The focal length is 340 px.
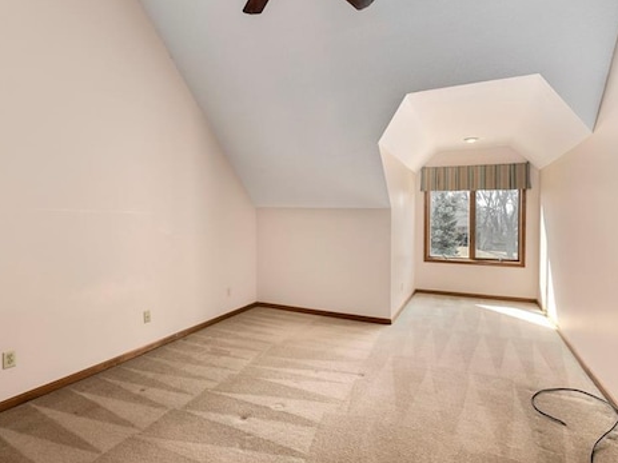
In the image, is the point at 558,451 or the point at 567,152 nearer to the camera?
the point at 558,451

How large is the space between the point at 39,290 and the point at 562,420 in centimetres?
357

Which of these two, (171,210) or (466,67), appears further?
(171,210)

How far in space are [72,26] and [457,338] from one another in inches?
174

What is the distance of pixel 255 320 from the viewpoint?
423 centimetres

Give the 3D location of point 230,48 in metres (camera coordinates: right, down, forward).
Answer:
(-0.69, -1.61, 2.97)

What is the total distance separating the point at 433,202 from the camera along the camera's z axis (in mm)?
5795

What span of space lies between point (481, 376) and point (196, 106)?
12.3 ft

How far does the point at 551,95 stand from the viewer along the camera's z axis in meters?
2.61

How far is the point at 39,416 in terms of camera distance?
2.20m

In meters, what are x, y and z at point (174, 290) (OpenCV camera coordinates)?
(-1.38, 0.60, 3.53)

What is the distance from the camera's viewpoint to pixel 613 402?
226 centimetres

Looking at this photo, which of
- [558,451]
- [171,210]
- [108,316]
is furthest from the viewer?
[171,210]

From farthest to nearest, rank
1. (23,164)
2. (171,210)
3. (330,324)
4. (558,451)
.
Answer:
(330,324) > (171,210) > (23,164) > (558,451)

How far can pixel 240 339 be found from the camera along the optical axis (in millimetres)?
3577

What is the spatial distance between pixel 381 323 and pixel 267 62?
3.10 m

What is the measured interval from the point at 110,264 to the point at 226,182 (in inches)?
68.5

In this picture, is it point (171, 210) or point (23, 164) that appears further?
point (171, 210)

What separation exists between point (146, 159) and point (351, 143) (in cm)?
197

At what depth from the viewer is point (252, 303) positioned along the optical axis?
486 cm

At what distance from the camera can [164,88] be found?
130 inches

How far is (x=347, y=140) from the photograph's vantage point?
135 inches

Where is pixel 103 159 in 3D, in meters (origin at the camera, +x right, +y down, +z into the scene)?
(-1.68, -0.59, 2.80)
